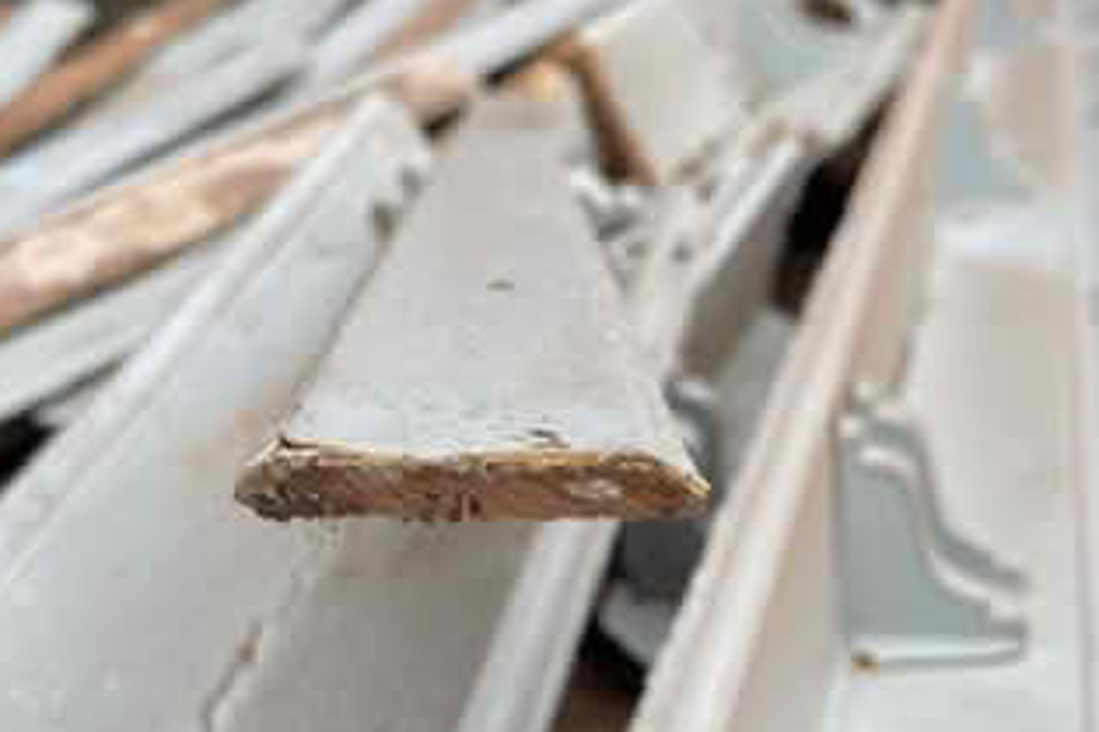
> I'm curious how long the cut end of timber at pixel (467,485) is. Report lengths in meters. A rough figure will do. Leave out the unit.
0.10
